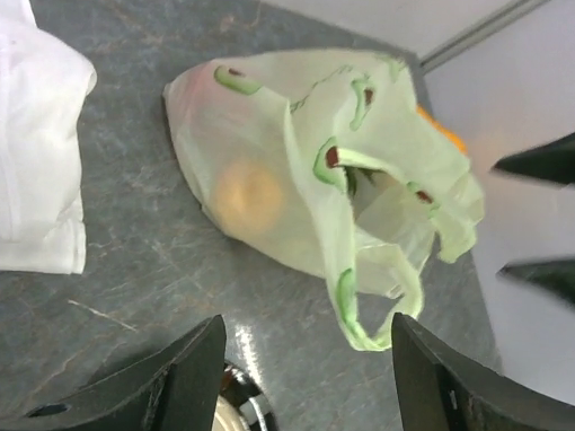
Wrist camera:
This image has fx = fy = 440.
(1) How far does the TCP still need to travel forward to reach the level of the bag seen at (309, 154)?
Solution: Around 23.8 cm to go.
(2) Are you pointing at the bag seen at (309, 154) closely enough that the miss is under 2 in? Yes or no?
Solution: no
